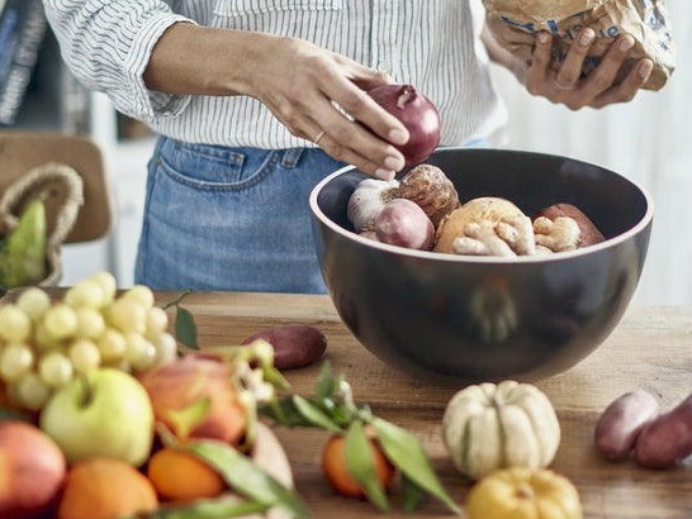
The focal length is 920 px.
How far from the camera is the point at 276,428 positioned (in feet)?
2.51

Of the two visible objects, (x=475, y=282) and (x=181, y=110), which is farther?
(x=181, y=110)

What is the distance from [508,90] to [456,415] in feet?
5.26

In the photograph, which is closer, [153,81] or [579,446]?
[579,446]

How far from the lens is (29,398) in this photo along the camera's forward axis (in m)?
0.64

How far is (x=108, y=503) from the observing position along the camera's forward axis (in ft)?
1.86

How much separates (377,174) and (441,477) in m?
0.30

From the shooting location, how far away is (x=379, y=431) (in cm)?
67

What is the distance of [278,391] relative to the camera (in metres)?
0.77

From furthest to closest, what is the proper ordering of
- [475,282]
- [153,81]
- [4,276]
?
[4,276], [153,81], [475,282]

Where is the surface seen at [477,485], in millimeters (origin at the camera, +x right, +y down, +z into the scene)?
(92, 159, 642)

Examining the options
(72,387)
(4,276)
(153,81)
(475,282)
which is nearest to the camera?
(72,387)

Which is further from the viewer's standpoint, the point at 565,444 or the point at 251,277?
the point at 251,277

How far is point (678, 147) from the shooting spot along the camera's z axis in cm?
212

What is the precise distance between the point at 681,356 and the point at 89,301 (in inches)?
24.2

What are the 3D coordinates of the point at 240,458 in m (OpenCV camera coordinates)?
(-0.07, 0.13, 0.61)

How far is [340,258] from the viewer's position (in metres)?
0.82

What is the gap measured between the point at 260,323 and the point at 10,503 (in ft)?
1.57

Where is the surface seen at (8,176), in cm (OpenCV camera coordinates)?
(-72, -18, 194)

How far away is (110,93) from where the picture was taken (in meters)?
1.16

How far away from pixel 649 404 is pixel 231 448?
375 millimetres

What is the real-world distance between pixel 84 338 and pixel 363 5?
0.70 metres

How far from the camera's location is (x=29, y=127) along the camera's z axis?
2258mm
